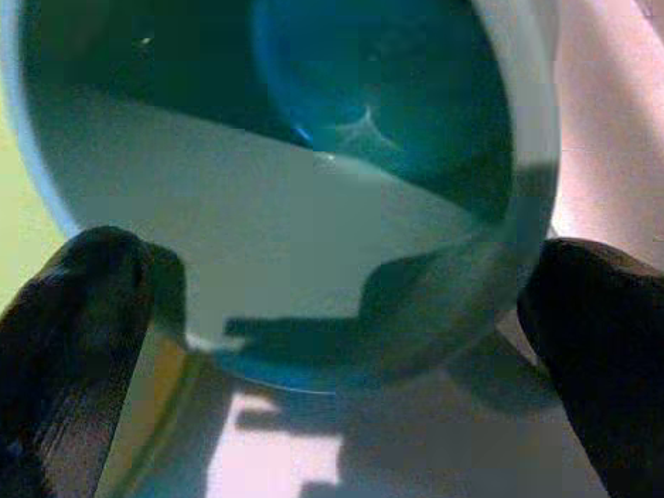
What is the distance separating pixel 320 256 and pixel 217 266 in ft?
0.068

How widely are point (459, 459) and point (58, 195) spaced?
0.289 ft

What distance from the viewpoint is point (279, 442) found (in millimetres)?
116

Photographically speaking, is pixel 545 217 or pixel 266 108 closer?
pixel 545 217

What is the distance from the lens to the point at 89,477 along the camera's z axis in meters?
0.074

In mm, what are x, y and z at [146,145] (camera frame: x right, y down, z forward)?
(-37, -21, 110)

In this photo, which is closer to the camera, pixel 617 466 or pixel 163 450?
pixel 617 466

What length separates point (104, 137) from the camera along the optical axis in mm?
100

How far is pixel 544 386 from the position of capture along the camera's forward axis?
0.112 metres

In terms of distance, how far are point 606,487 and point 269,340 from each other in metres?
0.052

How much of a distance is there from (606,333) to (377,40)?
0.247 feet

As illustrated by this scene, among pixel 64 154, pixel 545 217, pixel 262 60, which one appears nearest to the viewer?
pixel 545 217

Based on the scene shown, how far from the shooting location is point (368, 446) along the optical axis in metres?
0.116

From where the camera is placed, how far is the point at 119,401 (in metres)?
0.086

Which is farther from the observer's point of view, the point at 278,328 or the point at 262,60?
the point at 262,60

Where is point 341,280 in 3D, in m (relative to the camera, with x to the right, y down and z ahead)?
(0.002, 0.006, 0.108)

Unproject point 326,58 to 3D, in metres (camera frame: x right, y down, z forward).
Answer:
(-0.001, -0.043, 0.127)

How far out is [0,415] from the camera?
5.5 centimetres

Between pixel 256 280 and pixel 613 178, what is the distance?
9.5 cm

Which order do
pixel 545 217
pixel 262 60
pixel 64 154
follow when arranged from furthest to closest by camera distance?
pixel 262 60
pixel 64 154
pixel 545 217

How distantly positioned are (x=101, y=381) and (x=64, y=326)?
0.044ft

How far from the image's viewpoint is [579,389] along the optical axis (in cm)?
8.5

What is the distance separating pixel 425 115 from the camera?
125 mm
